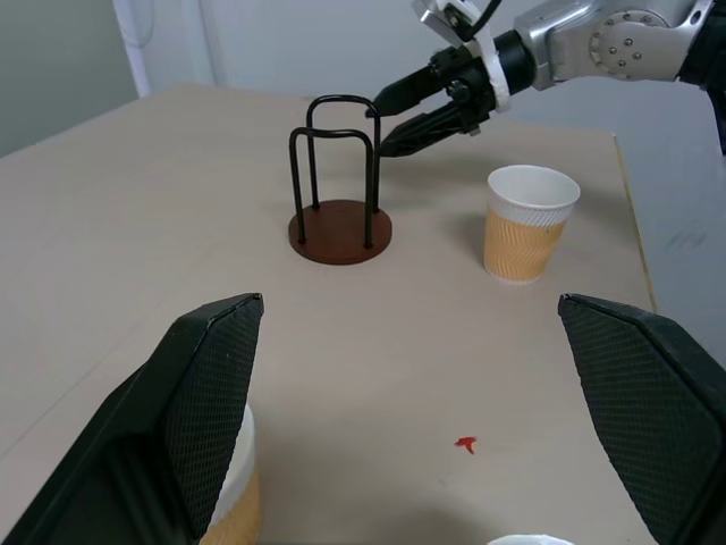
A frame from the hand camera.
I'd like the distance from the camera to pixel column 518, row 462. [cm] -> 26.1 centimetres
How much is the distance from pixel column 542, row 179 to pixel column 572, row 182, in cm? -> 2.7 centimetres
Where along the depth axis is pixel column 572, row 182, counting from the camera, in cm? -> 34.5 centimetres
Which has more distance from the camera: pixel column 542, row 179 or pixel column 644, row 340? -> pixel column 542, row 179
what depth is pixel column 35, row 466 at
[cm] -> 26.6 centimetres
